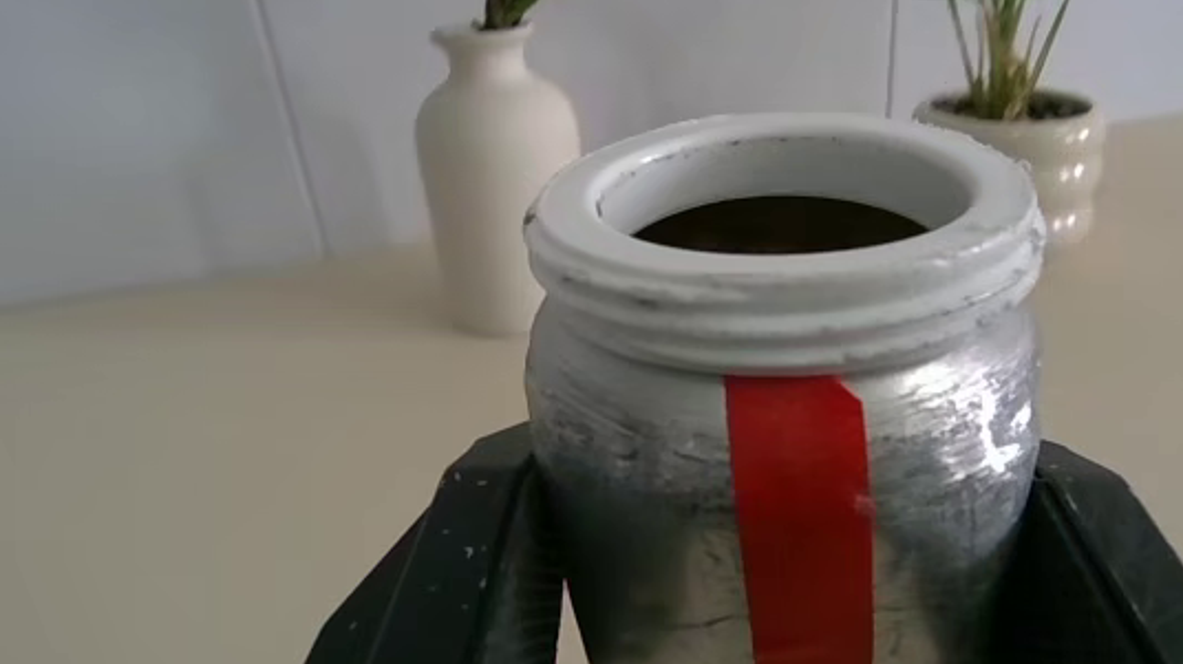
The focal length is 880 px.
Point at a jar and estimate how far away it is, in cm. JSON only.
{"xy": [780, 382], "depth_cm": 6.2}
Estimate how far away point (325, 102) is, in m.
0.54
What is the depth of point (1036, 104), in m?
0.52
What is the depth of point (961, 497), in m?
0.07
